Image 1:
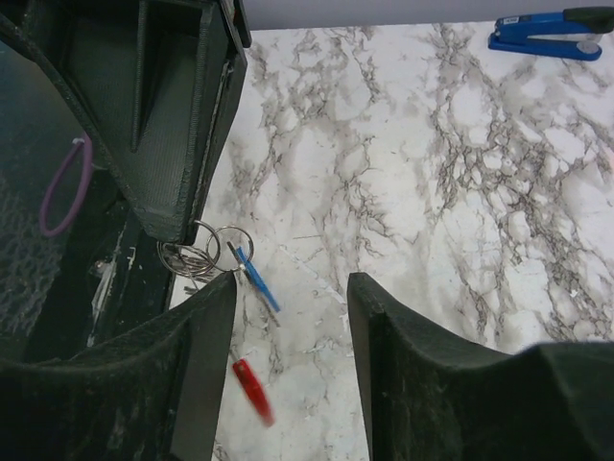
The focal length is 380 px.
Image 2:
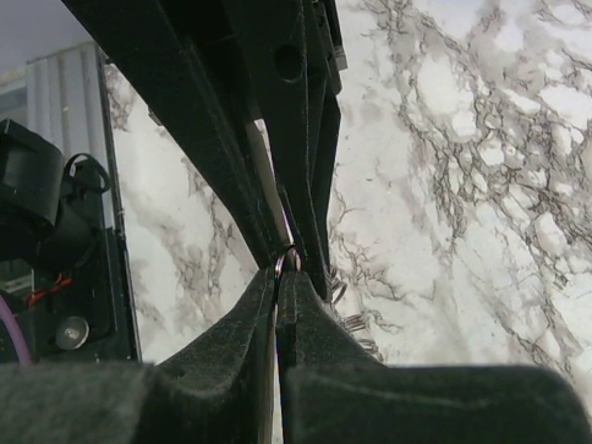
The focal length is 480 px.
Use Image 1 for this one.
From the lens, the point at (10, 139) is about 0.51 metres away.
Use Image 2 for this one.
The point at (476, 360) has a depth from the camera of 0.37 metres.
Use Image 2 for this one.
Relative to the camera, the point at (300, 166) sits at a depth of 0.14 metres.
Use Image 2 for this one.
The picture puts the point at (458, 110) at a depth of 0.48 metres.
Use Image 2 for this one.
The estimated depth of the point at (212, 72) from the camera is 0.13 metres.
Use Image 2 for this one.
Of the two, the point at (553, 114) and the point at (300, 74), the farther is the point at (553, 114).
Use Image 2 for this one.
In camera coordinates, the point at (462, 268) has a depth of 0.40 metres.
